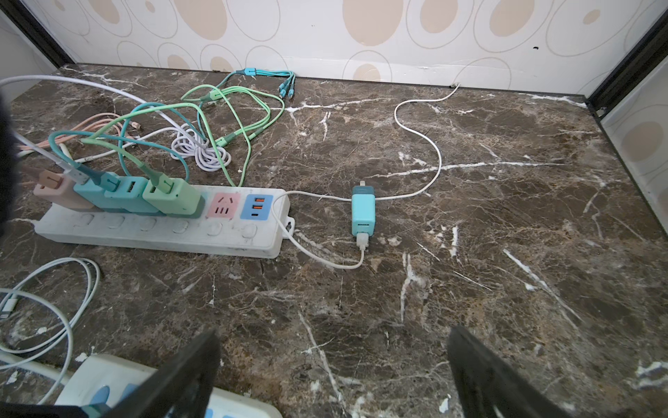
<question>how far r the fingers from the longer grey strip at <162, 231></question>
<answer>10.5in</answer>
